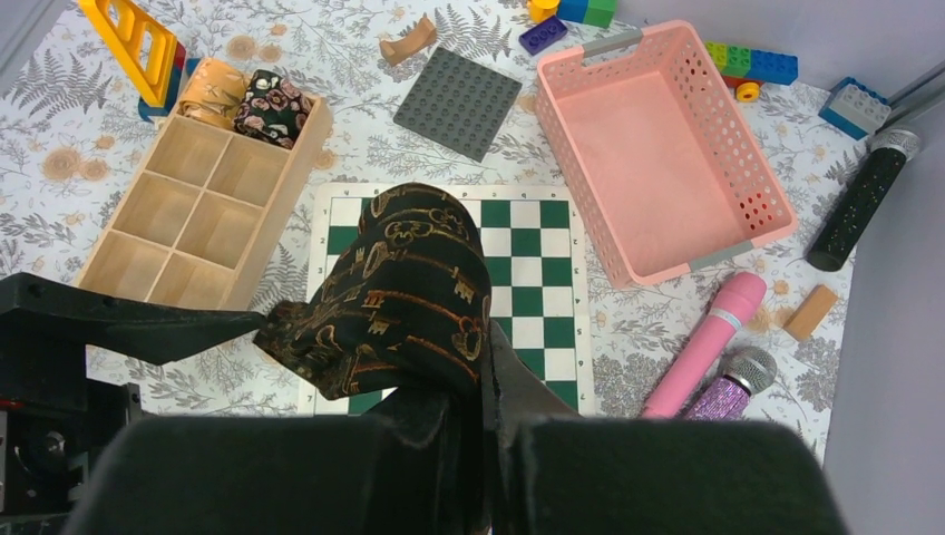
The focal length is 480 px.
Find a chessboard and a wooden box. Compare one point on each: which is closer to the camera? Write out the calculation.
Chessboard: pixel (526, 217), depth ≈ 60.5 cm
Wooden box: pixel (185, 245), depth ≈ 53.0 cm
Comparison: 53.0 < 60.5
Closer: wooden box
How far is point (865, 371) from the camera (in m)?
0.565
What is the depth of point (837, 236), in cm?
58.6
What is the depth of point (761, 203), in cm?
57.1
